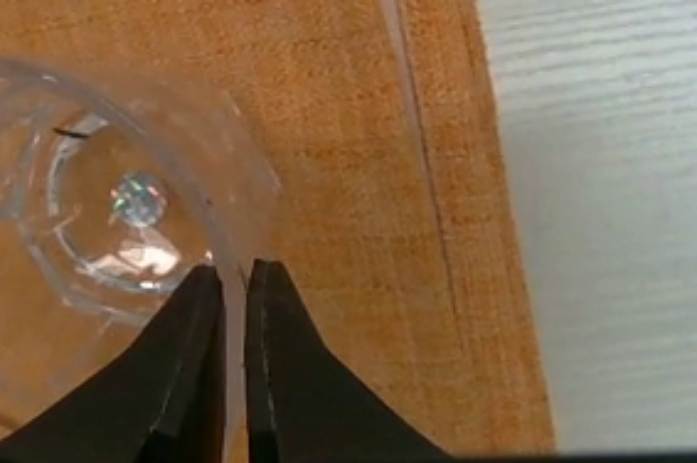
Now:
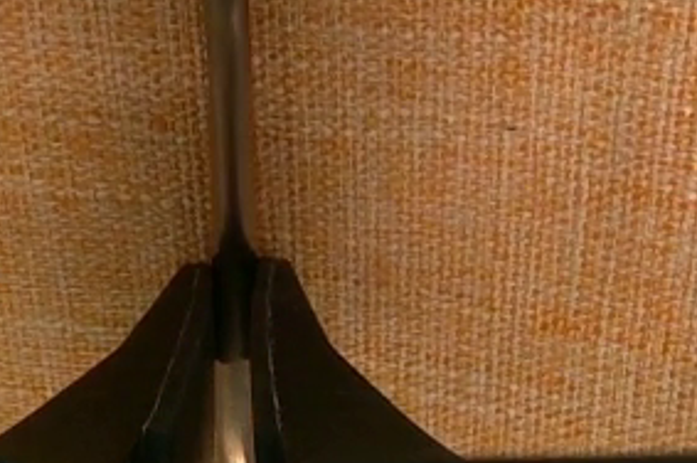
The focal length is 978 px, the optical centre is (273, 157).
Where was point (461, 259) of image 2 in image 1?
out of view
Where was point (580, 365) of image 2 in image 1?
out of view
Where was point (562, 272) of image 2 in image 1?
out of view
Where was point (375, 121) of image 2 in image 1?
out of view
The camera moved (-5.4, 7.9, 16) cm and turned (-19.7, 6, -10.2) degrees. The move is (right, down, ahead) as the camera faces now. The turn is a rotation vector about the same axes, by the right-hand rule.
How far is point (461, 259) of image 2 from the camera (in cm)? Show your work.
Match in image 1: out of view, so can't triangulate
Depth ≈ 14.3 cm
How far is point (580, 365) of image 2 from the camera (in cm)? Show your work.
Match in image 1: out of view, so can't triangulate
Depth ≈ 14.6 cm
